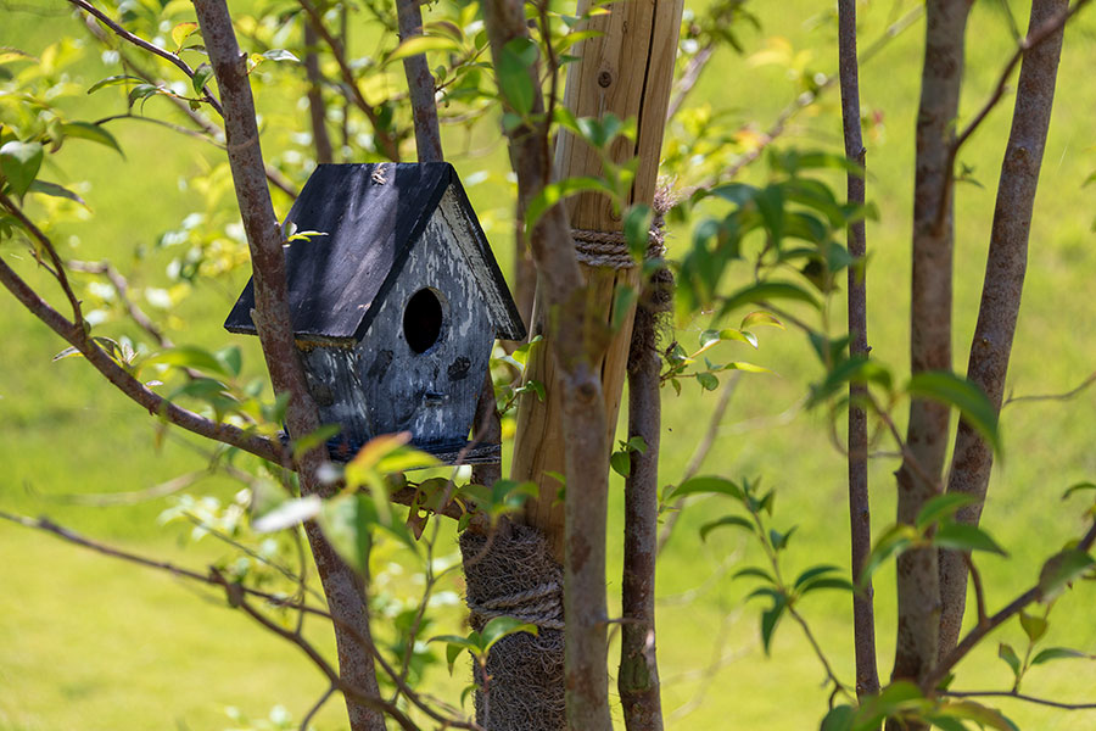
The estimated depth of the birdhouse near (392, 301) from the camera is 101.1 cm.
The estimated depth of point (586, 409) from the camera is 80.0 cm.
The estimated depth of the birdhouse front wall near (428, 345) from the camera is 109.0 cm.
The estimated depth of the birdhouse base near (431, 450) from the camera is 102.9 cm.
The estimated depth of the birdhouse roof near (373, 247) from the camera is 101.5 cm.
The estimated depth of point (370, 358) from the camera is 100.3 cm.
